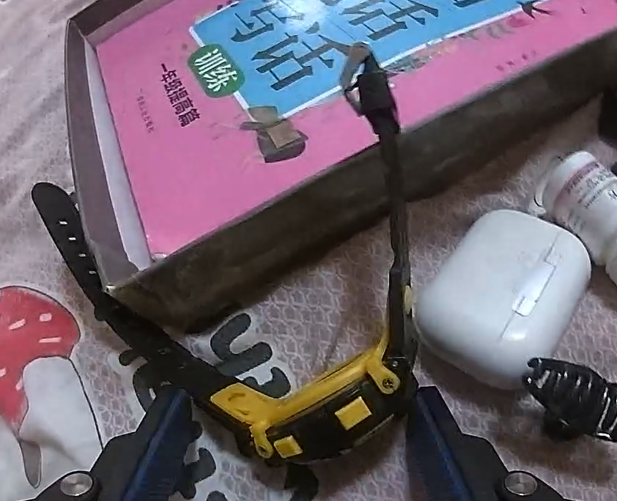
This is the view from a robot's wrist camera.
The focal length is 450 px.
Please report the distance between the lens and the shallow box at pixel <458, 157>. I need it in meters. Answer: Around 0.144 m.
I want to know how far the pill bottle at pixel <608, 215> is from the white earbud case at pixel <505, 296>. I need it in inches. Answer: My estimate is 1.8 in.
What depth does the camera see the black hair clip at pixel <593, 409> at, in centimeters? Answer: Somewhere near 9.4 cm.
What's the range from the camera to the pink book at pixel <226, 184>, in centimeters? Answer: Somewhere near 16.7 cm.
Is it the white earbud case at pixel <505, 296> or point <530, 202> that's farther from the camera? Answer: It's point <530, 202>.
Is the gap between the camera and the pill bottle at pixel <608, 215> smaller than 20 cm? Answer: Yes.
